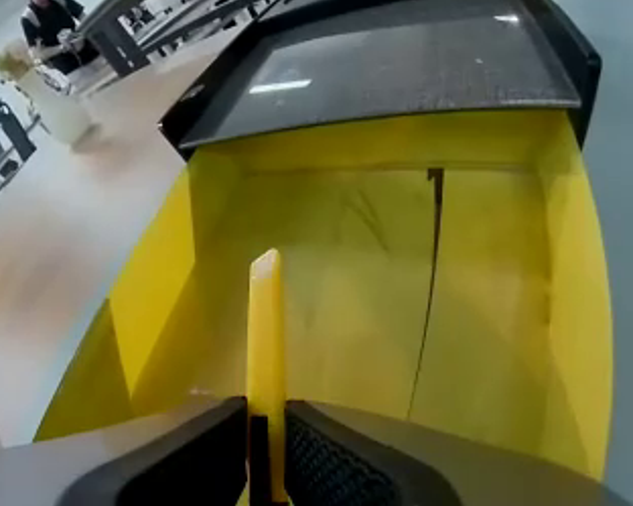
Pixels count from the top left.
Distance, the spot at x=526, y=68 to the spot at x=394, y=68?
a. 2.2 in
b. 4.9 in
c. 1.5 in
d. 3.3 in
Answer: a. 2.2 in
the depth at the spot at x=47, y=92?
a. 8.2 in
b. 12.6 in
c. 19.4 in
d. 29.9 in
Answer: c. 19.4 in
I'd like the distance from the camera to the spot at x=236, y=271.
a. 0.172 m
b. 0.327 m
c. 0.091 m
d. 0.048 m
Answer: a. 0.172 m
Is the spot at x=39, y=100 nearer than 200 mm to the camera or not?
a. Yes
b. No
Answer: b. No
